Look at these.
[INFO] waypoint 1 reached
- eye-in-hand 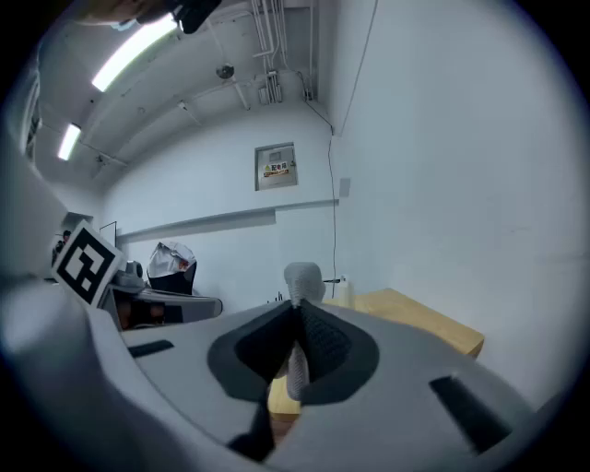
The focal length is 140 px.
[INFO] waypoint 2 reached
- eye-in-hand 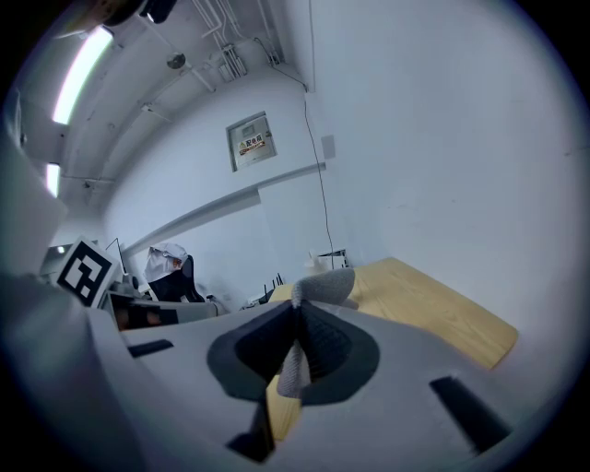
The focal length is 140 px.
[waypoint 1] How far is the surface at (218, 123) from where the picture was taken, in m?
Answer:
Approximately 1.59 m.
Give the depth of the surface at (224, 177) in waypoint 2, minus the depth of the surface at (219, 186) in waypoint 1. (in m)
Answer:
-0.21 m.
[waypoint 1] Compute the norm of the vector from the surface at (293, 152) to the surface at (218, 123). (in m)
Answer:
Approximately 1.32 m.
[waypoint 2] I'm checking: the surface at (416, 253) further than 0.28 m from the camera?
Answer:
Yes.
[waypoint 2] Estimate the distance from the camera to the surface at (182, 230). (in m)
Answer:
Approximately 1.57 m.
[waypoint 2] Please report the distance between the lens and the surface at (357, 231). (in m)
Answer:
Approximately 1.08 m.
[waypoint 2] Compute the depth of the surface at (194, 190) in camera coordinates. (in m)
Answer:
Approximately 1.33 m.
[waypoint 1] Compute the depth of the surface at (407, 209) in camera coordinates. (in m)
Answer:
Approximately 0.53 m.
